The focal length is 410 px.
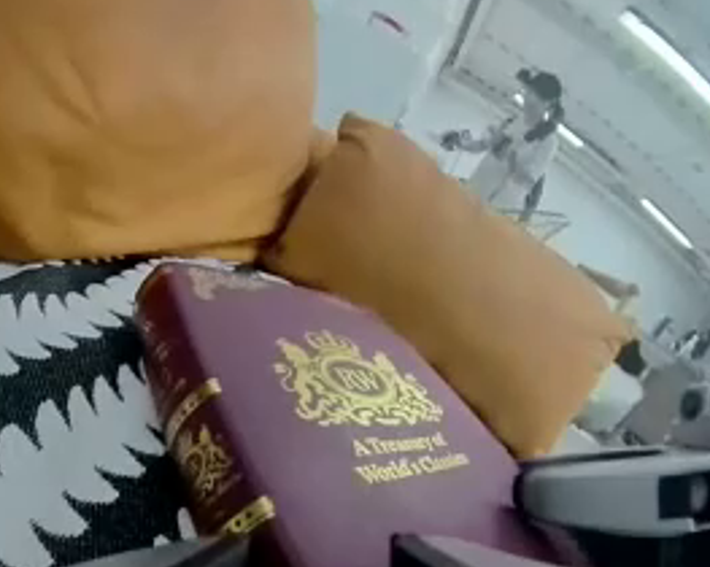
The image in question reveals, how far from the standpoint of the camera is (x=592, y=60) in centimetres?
323.5

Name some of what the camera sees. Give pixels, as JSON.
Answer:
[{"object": "book", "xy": [349, 441]}]

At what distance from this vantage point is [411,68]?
0.901 meters

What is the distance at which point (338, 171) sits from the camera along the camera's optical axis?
379 mm

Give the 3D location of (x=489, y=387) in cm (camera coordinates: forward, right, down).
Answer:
(36.4, 12.6, 9.4)

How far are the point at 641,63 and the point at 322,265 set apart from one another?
12.587ft

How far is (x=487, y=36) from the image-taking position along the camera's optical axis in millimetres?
3933

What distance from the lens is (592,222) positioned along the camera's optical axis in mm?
4472

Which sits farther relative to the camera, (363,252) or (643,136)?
(643,136)

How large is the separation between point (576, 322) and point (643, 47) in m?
3.592

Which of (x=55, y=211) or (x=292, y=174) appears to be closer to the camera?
(x=55, y=211)

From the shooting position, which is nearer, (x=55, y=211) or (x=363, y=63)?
(x=55, y=211)

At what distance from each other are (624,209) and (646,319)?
4.430 feet

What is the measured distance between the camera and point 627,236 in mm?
4459

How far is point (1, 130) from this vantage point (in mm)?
158

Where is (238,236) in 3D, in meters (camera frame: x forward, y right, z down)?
(0.355, -0.102, -0.044)

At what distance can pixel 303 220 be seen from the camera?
38.4 cm

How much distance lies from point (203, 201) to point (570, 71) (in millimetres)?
4366
